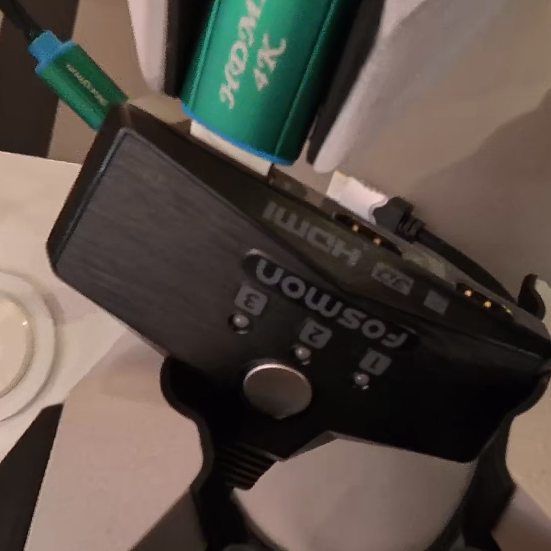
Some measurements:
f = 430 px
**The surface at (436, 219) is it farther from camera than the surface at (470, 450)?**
yep

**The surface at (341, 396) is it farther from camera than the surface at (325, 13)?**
yep

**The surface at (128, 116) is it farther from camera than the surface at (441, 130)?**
nope

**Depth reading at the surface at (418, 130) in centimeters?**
24.6 cm

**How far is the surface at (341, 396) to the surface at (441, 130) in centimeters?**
20.6 cm

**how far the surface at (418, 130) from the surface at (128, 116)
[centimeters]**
20.9 cm

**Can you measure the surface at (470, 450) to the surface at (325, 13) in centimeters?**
8.6 cm

